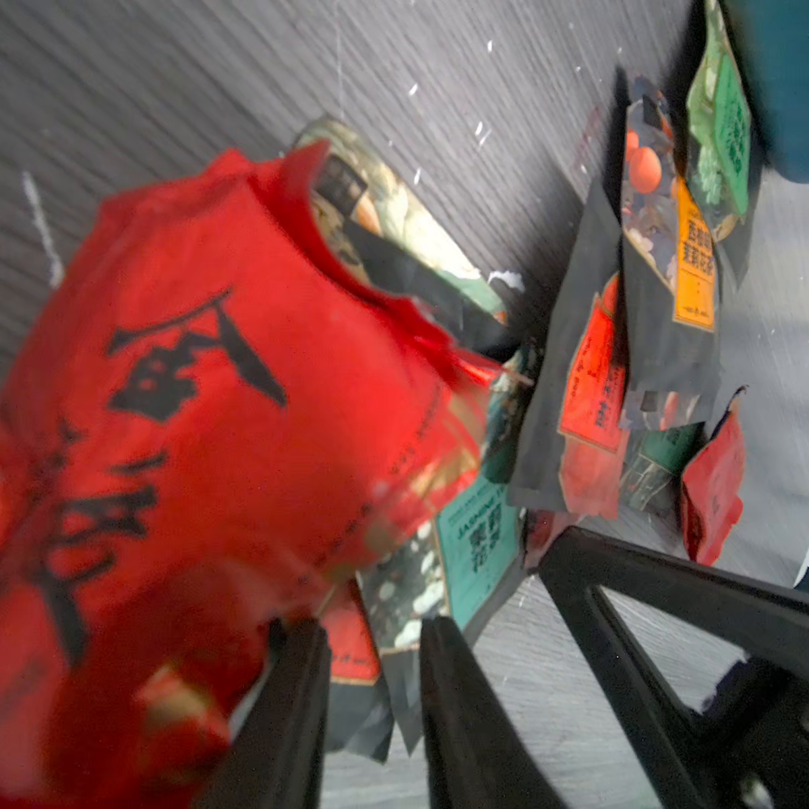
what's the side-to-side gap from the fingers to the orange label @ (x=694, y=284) right 10.8 cm
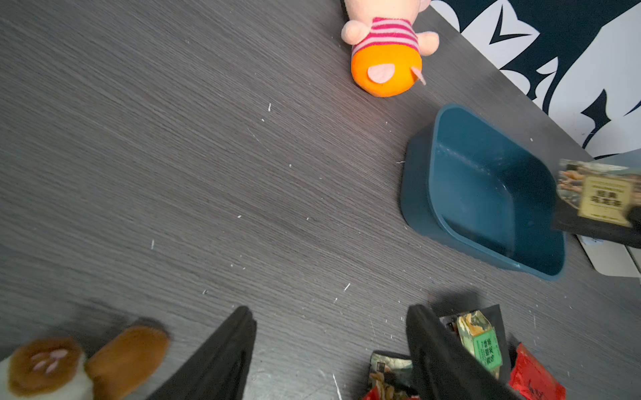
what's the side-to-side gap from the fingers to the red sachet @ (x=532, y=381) right 27.6 cm
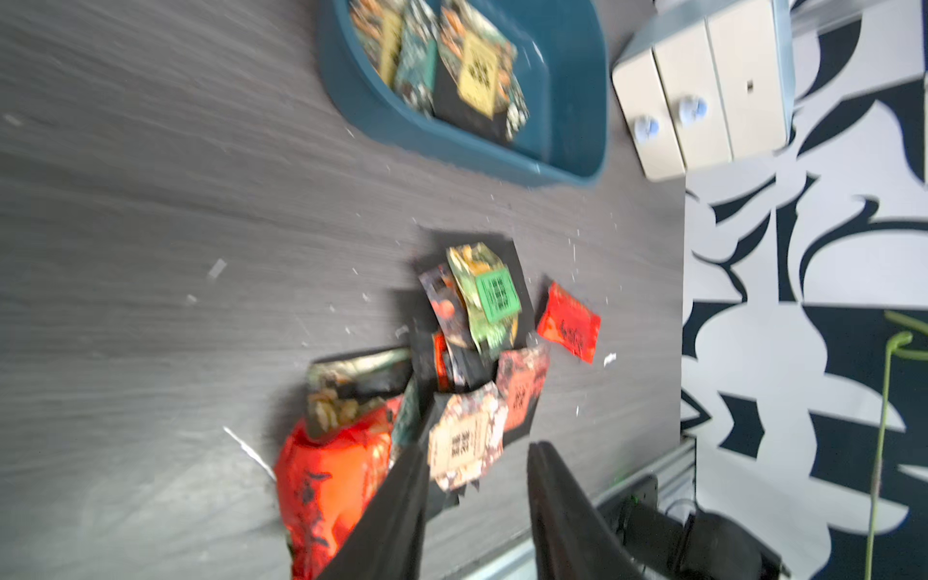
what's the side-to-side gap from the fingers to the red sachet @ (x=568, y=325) right 10.7 cm
